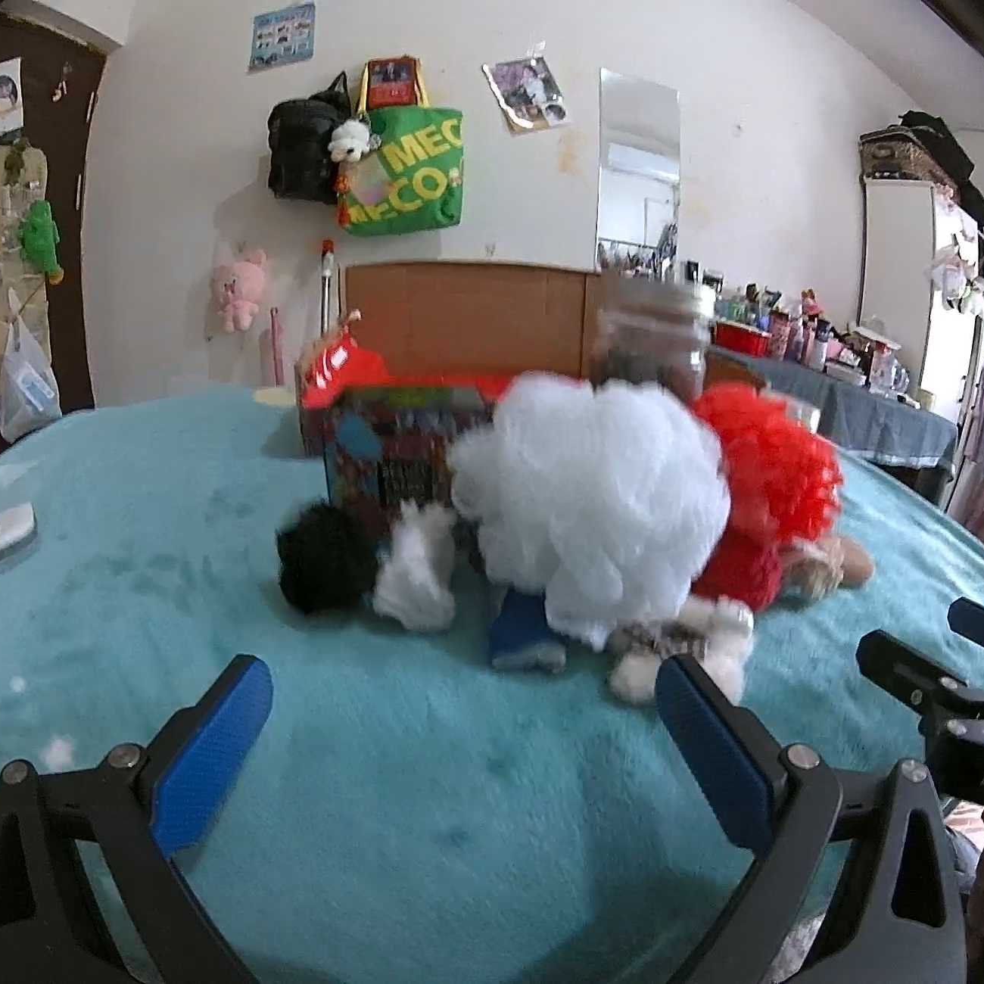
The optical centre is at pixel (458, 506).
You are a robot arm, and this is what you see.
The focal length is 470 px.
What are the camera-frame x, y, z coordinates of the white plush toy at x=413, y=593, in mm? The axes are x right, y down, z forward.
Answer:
-16, 22, 153
